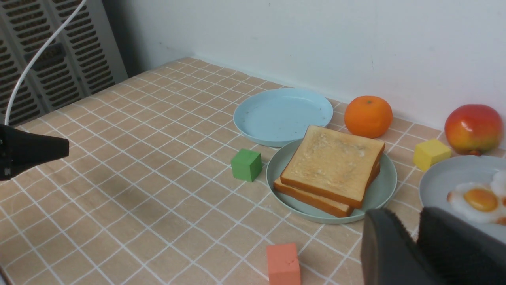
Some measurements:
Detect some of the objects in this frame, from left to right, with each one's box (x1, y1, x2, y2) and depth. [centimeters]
green block: [231, 149, 262, 182], 53.4 cm
light blue plate: [233, 88, 333, 147], 68.7 cm
green plate: [266, 139, 397, 224], 50.6 cm
red block: [266, 243, 301, 285], 38.7 cm
toast slice: [274, 163, 380, 217], 46.8 cm
toast slice: [280, 125, 385, 209], 49.9 cm
orange fruit: [344, 96, 393, 138], 58.1 cm
yellow block: [413, 139, 451, 171], 51.4 cm
white plate: [419, 156, 506, 243], 49.8 cm
red apple: [444, 104, 504, 156], 51.2 cm
fried egg: [447, 175, 506, 225], 45.8 cm

